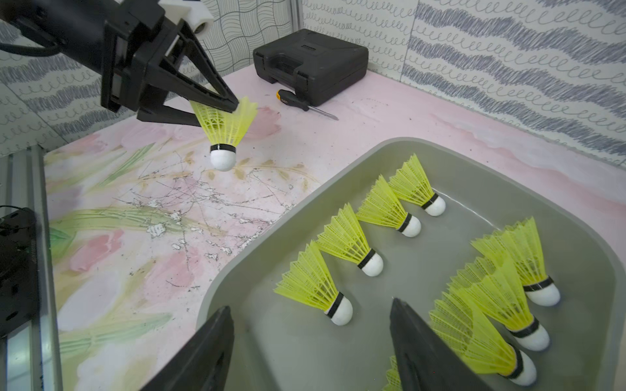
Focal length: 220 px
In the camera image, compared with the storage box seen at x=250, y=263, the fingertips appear lower.
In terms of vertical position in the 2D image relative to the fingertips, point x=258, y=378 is further down.
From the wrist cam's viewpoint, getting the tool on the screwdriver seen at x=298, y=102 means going up.
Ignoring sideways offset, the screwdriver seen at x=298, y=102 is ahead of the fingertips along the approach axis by 44.2cm.
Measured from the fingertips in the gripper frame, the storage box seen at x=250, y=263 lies 6.4cm to the left, 7.7cm down and 11.0cm forward.
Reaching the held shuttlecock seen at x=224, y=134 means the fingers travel 9.5cm to the left, 3.3cm up and 17.6cm forward.
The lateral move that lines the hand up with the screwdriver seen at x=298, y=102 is 2.9cm to the left.
